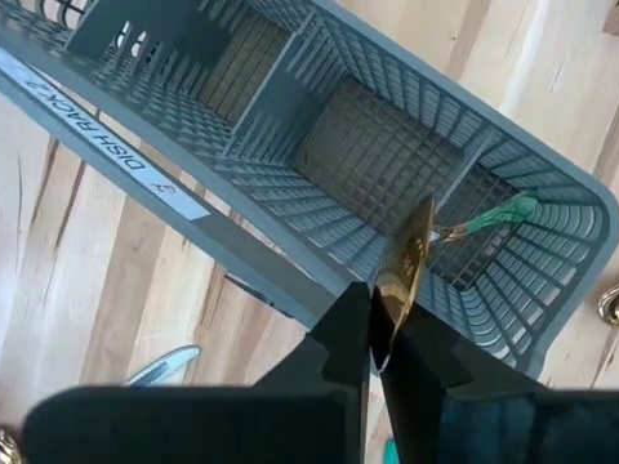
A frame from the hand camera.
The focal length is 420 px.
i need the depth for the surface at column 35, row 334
The camera is separated from the surface at column 35, row 334 by 40.6 cm.
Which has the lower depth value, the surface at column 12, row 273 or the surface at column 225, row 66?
In this photo, of the surface at column 12, row 273 and the surface at column 225, row 66, the one closer to the camera is the surface at column 225, row 66.
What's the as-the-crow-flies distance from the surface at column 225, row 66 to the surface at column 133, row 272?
From the surface at column 225, row 66 to the surface at column 133, row 272 it is 19.1 cm.
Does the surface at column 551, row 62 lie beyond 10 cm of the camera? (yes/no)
Yes.
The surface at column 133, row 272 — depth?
The depth of the surface at column 133, row 272 is 37.3 cm.
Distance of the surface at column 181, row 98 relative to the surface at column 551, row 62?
The actual distance between the surface at column 551, row 62 and the surface at column 181, row 98 is close to 25.5 cm.
